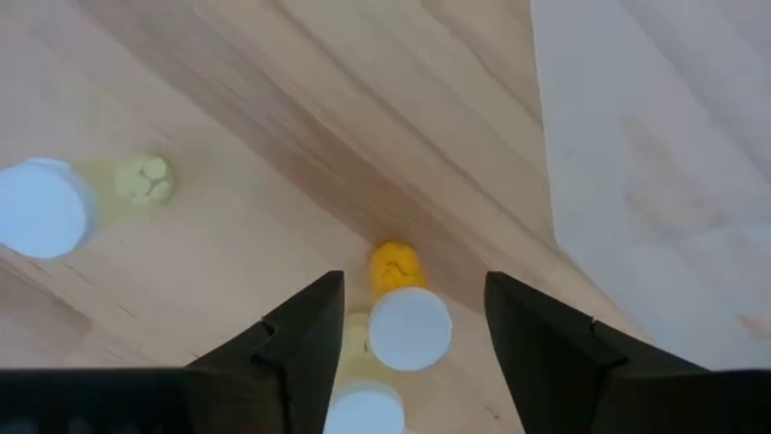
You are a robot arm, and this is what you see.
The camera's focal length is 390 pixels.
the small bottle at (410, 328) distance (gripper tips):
2 cm
